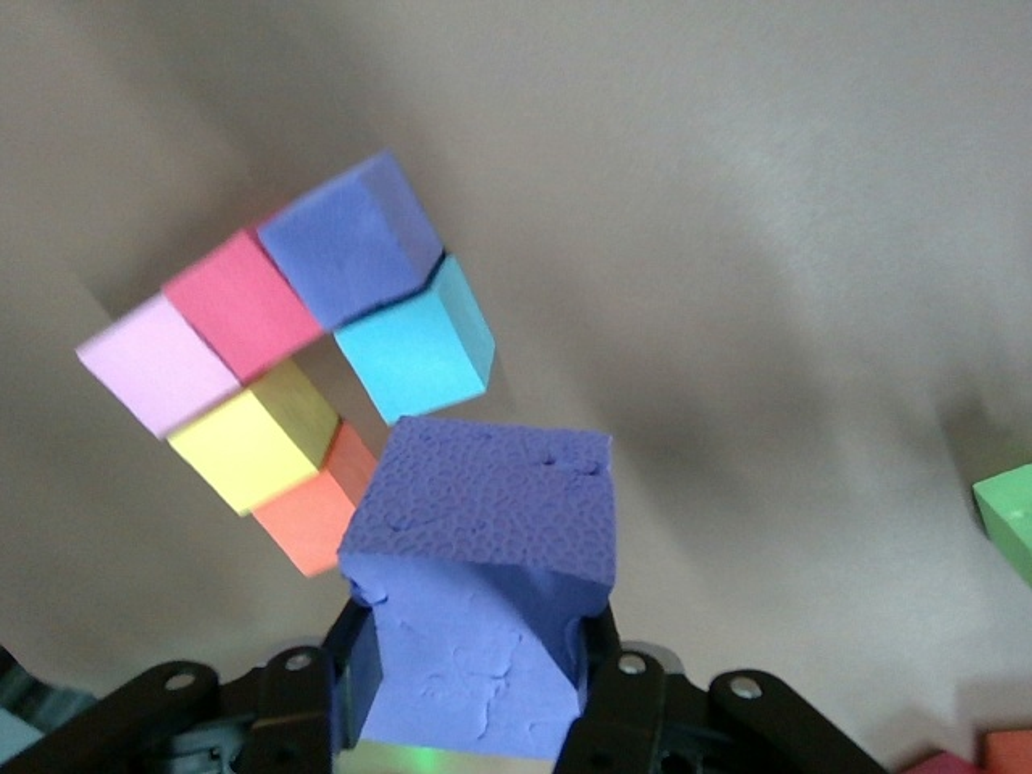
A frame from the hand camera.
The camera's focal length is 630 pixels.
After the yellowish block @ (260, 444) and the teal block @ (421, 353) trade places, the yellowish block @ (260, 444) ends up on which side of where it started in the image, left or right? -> Right
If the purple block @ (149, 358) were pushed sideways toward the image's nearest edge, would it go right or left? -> Left
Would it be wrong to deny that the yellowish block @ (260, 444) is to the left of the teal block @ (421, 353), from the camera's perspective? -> Yes
